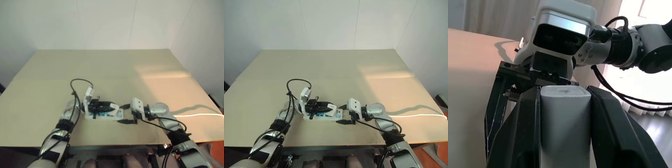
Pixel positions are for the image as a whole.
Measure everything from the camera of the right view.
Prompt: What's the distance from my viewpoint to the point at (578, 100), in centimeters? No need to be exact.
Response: 9 centimeters

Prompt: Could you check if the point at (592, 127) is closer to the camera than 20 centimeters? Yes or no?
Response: yes

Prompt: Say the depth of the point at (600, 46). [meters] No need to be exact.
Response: 0.29 meters

